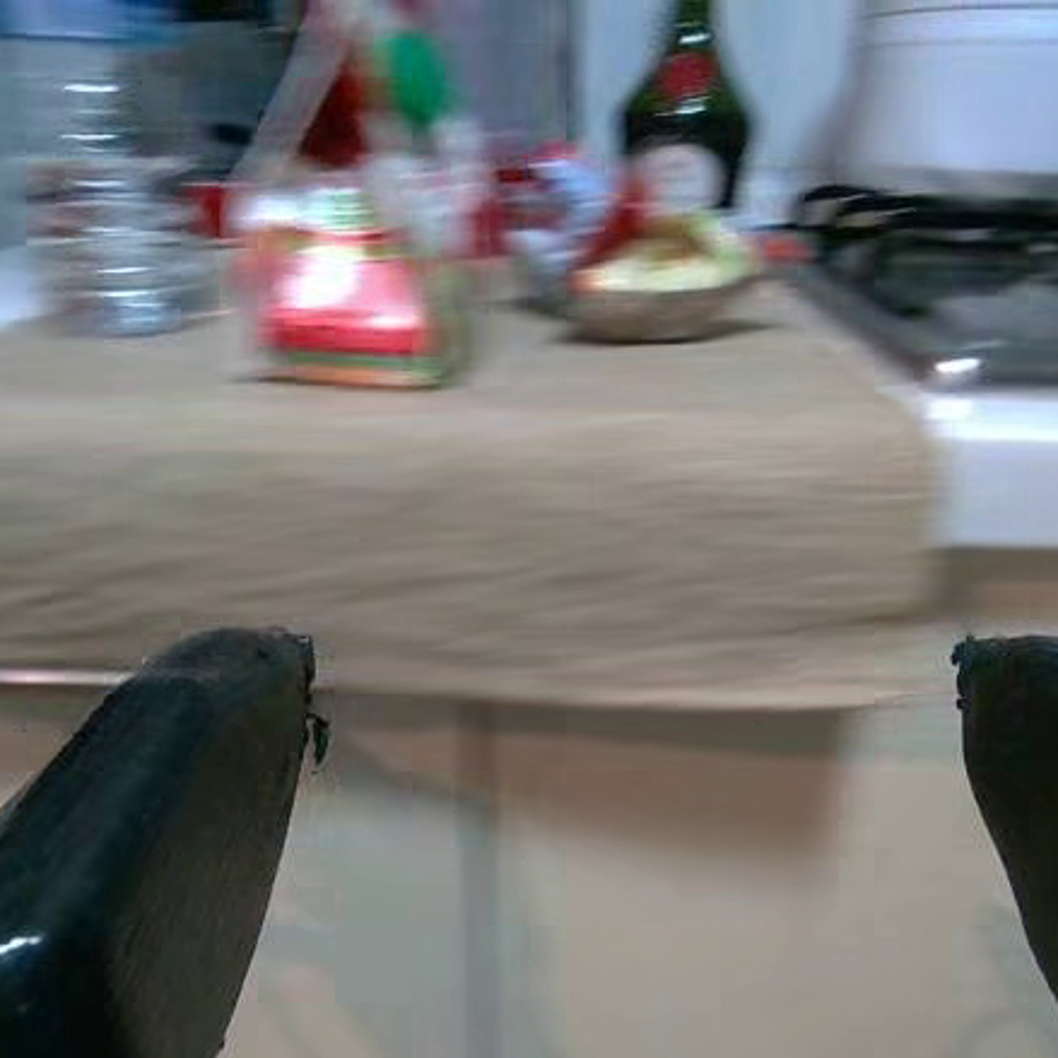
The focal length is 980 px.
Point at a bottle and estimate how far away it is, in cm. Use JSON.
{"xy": [680, 121], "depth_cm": 65.7}
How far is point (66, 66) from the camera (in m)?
0.321
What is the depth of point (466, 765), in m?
0.346
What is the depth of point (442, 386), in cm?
30.1
